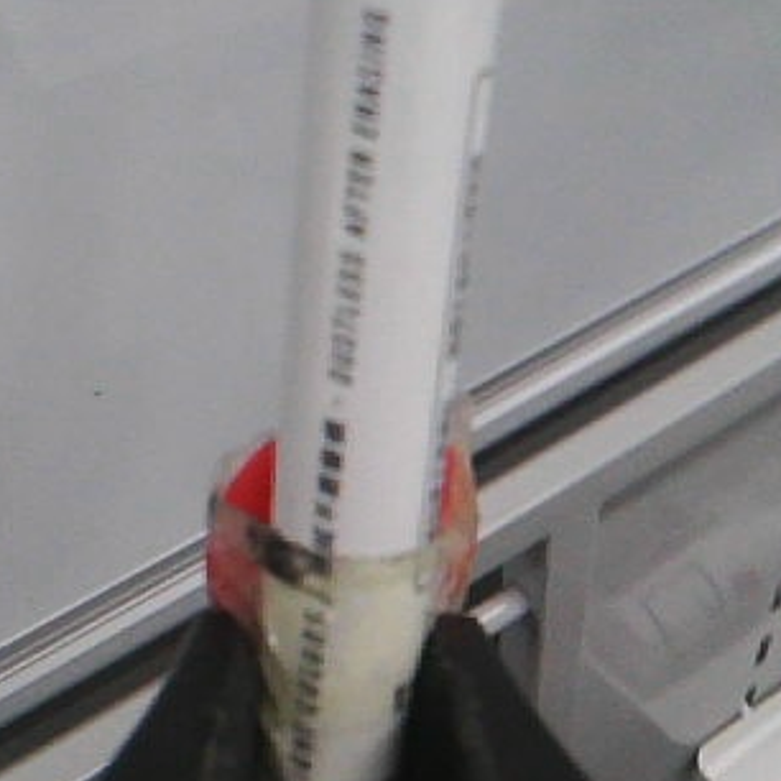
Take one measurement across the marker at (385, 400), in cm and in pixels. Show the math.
True size: about 1.4 cm
Edges: (284, 393), (450, 405)
Size in the image = sqrt((450 - 284)^2 + (405 - 393)^2) = 166 px
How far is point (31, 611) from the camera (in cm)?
25.8
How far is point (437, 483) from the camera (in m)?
0.110
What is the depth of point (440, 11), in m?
0.093
